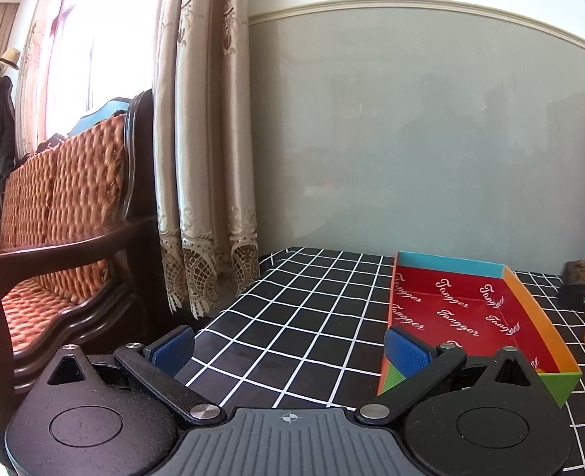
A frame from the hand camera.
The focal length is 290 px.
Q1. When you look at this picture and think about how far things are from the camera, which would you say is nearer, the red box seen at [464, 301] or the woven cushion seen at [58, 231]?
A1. Pretty sure it's the red box.

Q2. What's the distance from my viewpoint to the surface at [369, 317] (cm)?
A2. Close to 33 cm.

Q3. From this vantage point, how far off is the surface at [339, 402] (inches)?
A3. It's 8 in away.

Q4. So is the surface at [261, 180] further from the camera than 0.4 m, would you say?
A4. Yep

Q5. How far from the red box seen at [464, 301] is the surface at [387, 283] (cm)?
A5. Close to 12 cm.

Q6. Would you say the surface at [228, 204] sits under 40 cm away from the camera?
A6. Nope

